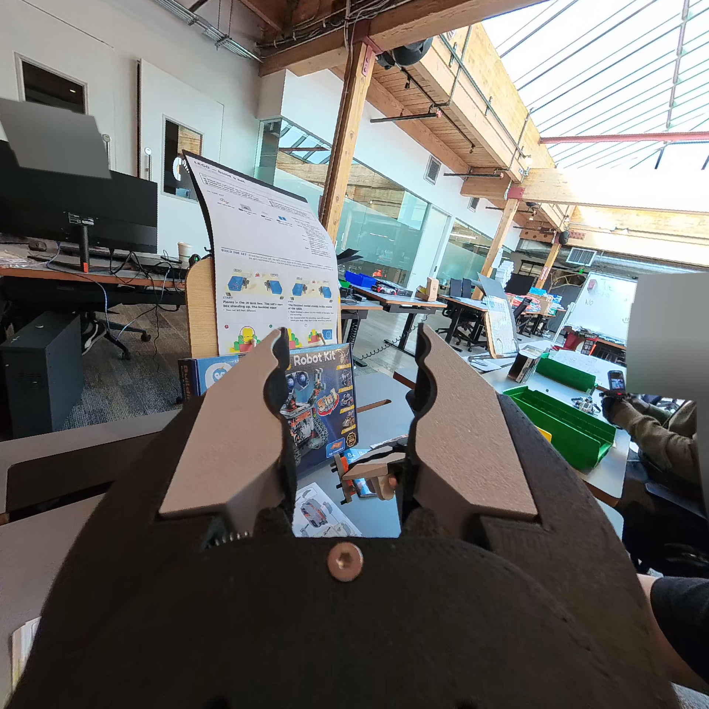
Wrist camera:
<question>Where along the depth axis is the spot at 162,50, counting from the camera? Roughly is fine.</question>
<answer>3.20 m.</answer>
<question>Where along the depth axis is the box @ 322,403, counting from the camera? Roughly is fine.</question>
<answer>0.57 m.</answer>
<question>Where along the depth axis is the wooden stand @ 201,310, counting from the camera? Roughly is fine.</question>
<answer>0.48 m.</answer>
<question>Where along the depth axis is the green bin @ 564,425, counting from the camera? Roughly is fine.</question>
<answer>0.85 m.</answer>
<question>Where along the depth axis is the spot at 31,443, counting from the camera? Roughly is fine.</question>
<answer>0.48 m.</answer>
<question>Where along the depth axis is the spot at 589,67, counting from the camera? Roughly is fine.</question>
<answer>4.49 m.</answer>
